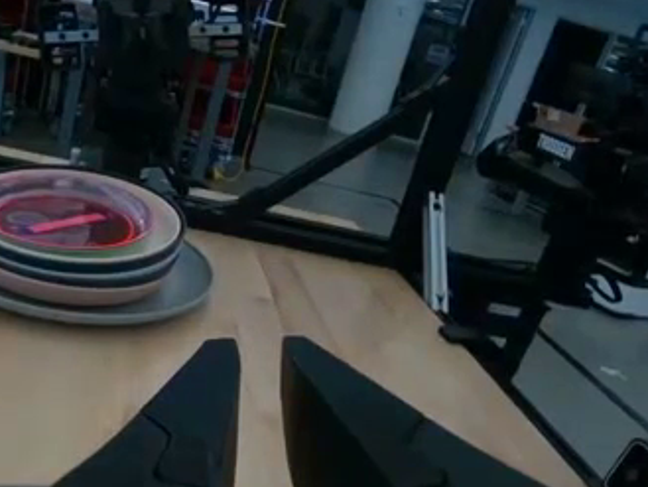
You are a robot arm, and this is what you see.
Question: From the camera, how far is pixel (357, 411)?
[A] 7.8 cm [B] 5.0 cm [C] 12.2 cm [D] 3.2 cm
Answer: [A] 7.8 cm

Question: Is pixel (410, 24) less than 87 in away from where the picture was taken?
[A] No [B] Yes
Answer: [A] No

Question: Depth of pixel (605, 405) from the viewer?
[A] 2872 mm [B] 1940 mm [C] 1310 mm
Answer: [A] 2872 mm

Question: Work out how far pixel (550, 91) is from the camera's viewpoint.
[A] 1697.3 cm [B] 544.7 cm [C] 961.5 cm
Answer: [B] 544.7 cm

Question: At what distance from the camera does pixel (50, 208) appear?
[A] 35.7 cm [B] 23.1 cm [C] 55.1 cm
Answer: [C] 55.1 cm

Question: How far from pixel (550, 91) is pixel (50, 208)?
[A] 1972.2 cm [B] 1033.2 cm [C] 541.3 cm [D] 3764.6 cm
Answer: [C] 541.3 cm

